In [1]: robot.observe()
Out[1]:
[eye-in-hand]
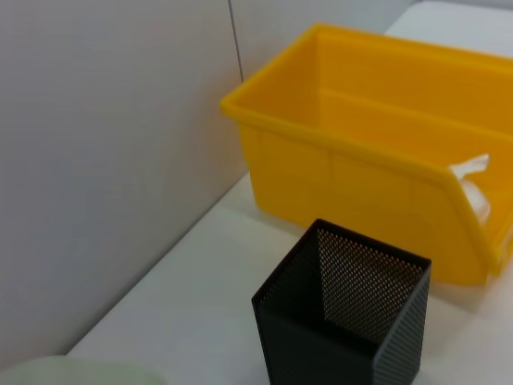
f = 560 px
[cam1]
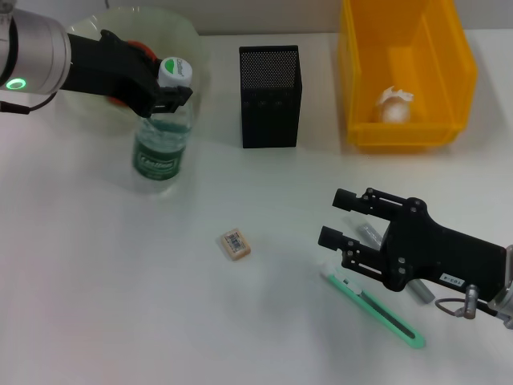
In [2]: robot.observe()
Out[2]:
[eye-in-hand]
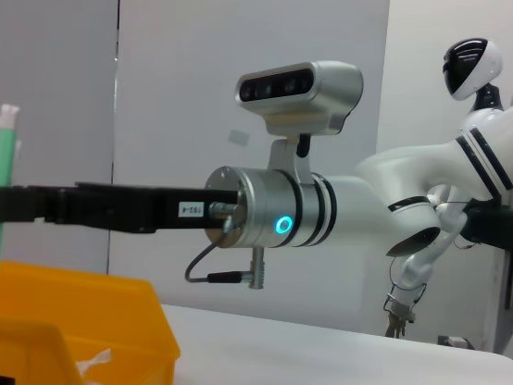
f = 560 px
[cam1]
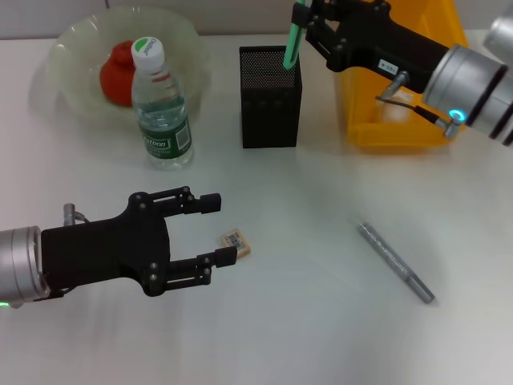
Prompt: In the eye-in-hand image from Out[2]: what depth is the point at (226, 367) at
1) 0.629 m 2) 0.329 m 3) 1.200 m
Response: 1) 0.629 m

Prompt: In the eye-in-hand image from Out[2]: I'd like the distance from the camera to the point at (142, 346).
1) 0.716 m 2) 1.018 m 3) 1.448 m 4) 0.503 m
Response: 4) 0.503 m

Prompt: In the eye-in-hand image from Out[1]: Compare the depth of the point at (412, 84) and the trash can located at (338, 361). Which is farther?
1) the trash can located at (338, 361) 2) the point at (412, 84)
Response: 2) the point at (412, 84)

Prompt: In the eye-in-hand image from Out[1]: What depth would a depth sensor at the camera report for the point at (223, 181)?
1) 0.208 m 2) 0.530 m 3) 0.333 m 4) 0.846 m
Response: 2) 0.530 m

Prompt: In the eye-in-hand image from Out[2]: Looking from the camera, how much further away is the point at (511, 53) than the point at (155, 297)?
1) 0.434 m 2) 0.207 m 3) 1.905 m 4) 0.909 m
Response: 3) 1.905 m

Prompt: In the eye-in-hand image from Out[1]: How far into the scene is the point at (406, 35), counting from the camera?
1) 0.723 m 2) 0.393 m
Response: 1) 0.723 m

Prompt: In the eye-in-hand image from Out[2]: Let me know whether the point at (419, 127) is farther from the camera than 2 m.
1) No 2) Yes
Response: 2) Yes

